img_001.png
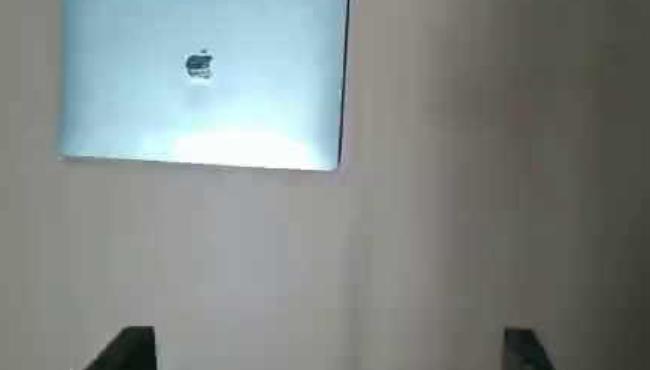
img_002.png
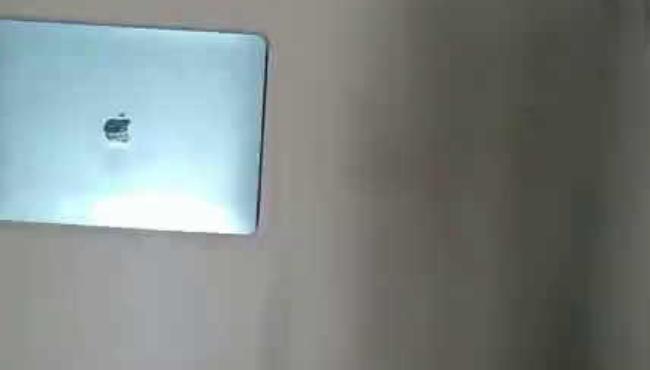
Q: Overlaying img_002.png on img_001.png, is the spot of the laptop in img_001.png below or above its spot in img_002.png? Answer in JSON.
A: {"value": "above"}
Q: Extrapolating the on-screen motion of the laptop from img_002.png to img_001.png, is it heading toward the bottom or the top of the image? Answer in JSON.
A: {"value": "the top"}
